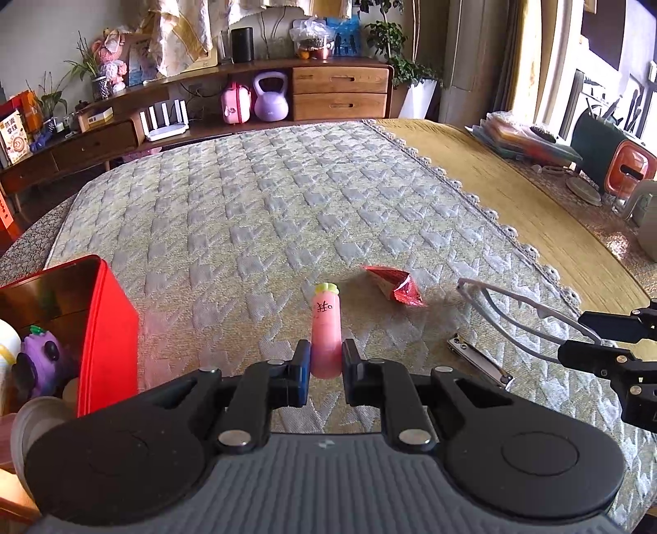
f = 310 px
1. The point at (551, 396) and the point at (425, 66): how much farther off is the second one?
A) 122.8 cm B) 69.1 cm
A
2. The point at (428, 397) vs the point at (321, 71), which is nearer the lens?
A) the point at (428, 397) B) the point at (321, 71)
A
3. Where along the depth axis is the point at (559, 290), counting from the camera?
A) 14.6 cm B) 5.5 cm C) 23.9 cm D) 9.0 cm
C
